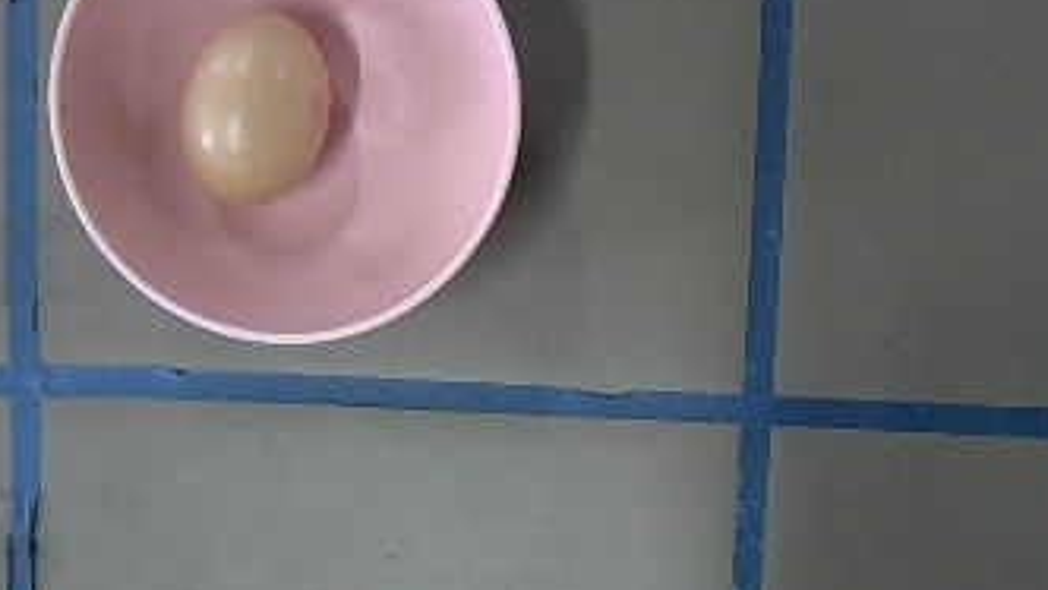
Prompt: need width of the egg
In inches, please. Number only.
Response: 1.7

Prompt: How far is the egg from where the picture was taken (inches)? Number only.
Response: 17.1

